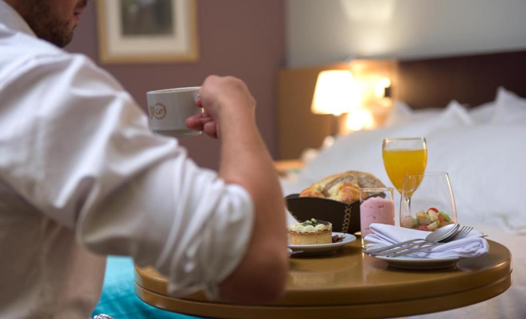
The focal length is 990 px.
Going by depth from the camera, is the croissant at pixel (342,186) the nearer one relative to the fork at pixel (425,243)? No
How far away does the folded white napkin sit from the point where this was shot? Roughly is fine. Approx. 1.6 metres
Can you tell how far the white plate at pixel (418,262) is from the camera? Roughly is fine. Approx. 1.6 metres
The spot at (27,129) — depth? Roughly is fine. Approx. 1.2 metres
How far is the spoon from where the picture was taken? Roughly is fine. Approx. 1.7 metres
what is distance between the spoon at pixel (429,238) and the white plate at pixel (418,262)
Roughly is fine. Approx. 0.1 metres
